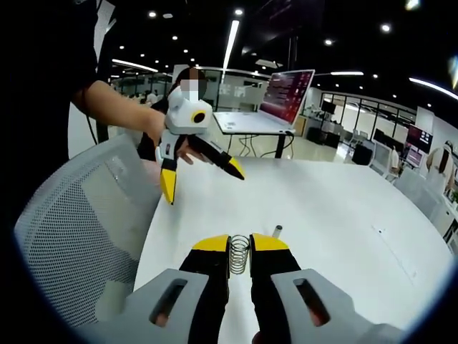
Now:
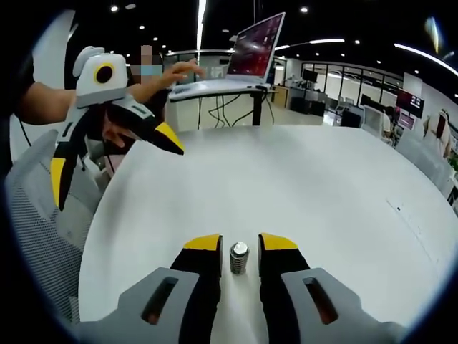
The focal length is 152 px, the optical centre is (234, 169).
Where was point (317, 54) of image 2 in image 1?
[337, 85]
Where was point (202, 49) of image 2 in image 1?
[228, 68]
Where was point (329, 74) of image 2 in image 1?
[347, 106]
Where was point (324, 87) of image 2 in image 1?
[341, 118]
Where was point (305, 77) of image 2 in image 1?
[324, 108]
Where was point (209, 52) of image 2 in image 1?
[234, 72]
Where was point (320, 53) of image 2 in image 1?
[340, 84]
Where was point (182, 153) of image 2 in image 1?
[243, 179]
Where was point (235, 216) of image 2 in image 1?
[268, 221]
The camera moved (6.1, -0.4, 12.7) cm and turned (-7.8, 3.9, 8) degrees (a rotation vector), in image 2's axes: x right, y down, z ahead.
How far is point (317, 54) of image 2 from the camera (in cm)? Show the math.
Same point in image 1: (337, 85)
Lens distortion: too large to triangulate
Depth ≈ 400.5 cm
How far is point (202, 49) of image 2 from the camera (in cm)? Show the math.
Same point in image 1: (228, 68)
Lens distortion: too large to triangulate
Depth ≈ 424.5 cm
